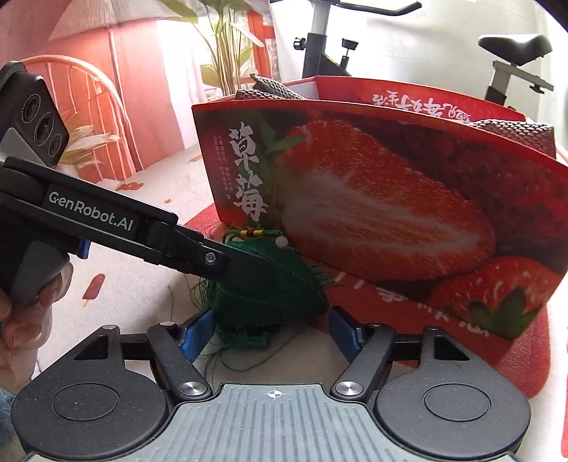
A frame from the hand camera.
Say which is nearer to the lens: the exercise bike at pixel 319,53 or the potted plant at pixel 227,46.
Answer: The potted plant
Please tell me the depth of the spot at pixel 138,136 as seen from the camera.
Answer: About 447 millimeters
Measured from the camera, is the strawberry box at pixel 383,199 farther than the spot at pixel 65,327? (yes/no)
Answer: No
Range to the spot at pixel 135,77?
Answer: About 381 millimeters
